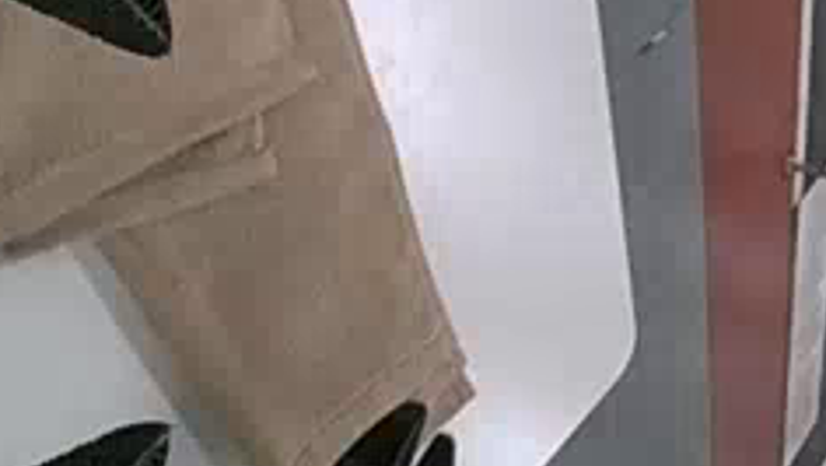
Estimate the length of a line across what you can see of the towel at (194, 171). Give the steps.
Actual size ≈ 19.5 cm
Opposite edges: (4, 262), (371, 88)
Apparent size = √((371 - 4)² + (262 - 88)²) = 406 px
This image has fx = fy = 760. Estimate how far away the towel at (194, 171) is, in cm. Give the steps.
Distance = focal length · actual size / apparent size = 760 · 19.5 / 406 = 36.5 cm
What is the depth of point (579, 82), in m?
0.58
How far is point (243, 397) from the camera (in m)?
0.41
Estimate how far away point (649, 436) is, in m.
3.10
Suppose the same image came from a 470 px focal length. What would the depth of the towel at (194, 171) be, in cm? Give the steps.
Distance = focal length · actual size / apparent size = 470 · 19.5 / 406 = 22.6 cm
